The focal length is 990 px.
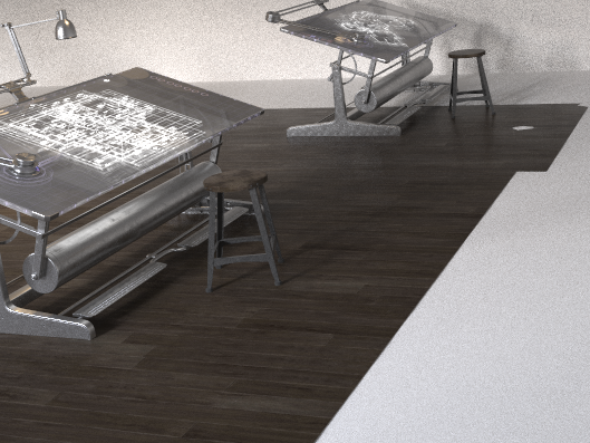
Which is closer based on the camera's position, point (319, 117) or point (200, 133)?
point (200, 133)

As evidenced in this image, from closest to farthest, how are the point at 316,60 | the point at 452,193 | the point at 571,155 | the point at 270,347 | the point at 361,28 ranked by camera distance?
the point at 270,347 < the point at 452,193 < the point at 571,155 < the point at 361,28 < the point at 316,60

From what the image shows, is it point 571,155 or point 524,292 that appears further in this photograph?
point 571,155

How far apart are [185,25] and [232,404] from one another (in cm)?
796

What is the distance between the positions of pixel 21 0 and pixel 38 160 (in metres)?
7.88

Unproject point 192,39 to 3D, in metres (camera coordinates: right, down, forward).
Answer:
(-1.17, -2.06, 11.20)

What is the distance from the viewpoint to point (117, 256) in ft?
18.6

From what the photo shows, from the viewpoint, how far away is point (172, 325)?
15.2 feet

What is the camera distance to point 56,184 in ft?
15.0

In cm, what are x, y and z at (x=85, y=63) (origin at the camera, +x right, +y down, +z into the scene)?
(-249, -189, 1189)

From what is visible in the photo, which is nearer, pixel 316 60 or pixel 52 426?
pixel 52 426

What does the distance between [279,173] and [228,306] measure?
2349 mm

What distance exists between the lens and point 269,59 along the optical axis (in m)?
10.9

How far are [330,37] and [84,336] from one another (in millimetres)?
3836

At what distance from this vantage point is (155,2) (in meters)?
11.2

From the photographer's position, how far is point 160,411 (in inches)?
152

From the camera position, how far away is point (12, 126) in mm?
5064

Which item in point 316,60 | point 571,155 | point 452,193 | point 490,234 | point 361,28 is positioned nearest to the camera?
point 490,234

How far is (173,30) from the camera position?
37.0ft

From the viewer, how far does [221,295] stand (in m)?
4.91

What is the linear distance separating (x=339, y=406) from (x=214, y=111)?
2.58 meters

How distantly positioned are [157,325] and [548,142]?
352cm

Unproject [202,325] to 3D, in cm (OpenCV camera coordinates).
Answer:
(-41, 46, 458)
